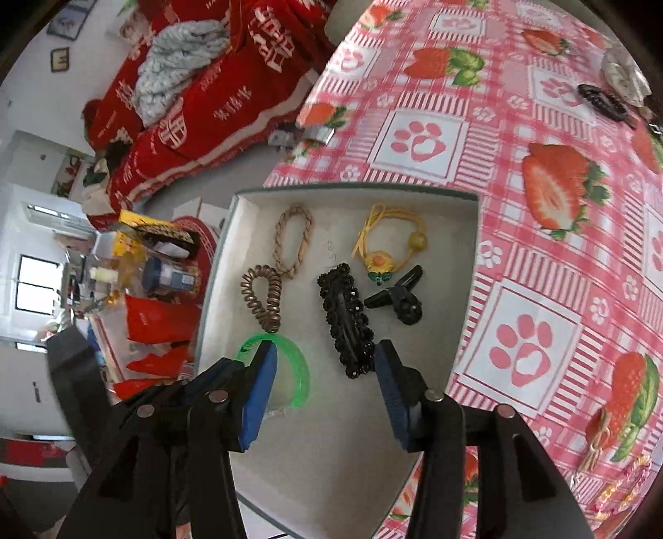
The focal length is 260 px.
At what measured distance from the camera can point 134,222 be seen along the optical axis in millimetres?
584

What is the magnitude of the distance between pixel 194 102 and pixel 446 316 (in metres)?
1.21

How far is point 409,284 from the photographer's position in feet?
0.51

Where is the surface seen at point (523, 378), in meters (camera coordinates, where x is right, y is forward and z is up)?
(0.127, 0.118, -0.061)

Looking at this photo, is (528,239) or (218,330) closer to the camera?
(528,239)

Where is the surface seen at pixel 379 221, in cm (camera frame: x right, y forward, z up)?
(4.0, 17.9, 4.5)

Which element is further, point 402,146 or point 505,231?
point 402,146

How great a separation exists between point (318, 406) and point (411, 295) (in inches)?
4.33

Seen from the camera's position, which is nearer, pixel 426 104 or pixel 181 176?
pixel 426 104

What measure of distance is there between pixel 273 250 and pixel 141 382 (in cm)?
52.9

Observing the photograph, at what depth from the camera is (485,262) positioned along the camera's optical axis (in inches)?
5.66

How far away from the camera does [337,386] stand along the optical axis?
176 mm

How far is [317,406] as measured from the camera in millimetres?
181

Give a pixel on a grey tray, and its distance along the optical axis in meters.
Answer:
(216, 265), 0.226 meters

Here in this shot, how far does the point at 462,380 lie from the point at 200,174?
1.66 meters

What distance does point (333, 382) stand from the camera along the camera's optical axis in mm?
178

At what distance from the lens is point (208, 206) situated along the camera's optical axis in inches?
42.14

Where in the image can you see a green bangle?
[298, 365]

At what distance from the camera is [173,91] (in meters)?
0.87

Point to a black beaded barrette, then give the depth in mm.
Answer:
[346,319], 174 mm
